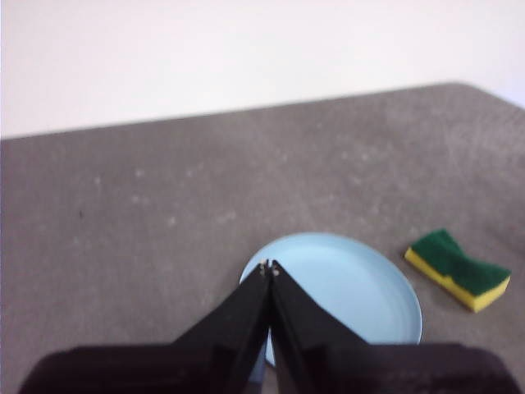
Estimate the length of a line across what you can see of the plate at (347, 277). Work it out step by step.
Real size: about 19.5 cm
Edges: (266, 245), (421, 319)
Size in the image = sqrt((421 - 266)^2 + (319 - 245)^2) = 172 px
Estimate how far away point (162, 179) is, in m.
0.626
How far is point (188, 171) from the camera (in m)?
0.648
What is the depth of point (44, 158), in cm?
65.5
